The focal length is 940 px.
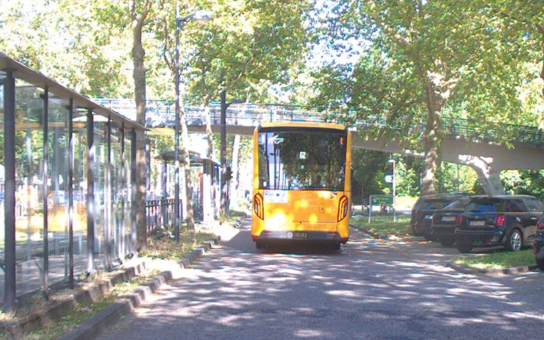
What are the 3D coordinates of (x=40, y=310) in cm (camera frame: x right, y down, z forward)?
(-245, 142, 1005)

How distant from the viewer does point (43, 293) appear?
11.7 m

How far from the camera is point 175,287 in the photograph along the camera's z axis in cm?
1560

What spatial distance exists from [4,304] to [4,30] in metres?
37.0

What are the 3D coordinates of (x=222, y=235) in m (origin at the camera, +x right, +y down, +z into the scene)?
(-1.68, 2.13, 32.15)

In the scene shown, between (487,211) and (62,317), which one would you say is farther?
(487,211)

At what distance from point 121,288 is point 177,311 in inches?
67.7

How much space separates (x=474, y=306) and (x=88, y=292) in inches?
209

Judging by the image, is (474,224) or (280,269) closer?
(280,269)

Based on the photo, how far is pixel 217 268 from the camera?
19.6m

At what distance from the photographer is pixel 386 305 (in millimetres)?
13204

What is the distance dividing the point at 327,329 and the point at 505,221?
13.6 meters

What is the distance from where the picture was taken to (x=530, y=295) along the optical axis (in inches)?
561

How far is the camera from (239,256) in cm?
2352

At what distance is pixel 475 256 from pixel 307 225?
4.41m

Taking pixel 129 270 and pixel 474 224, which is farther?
pixel 474 224

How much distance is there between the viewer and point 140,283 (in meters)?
14.4

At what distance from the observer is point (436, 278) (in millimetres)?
17923

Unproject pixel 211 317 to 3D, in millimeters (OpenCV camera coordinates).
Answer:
(-762, 1767, 11844)

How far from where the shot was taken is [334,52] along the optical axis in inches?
1624

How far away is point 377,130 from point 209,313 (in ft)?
117

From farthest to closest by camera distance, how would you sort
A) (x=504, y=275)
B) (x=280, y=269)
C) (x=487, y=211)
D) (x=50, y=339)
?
1. (x=487, y=211)
2. (x=280, y=269)
3. (x=504, y=275)
4. (x=50, y=339)

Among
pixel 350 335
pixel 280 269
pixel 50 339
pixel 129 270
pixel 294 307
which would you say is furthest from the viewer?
pixel 280 269
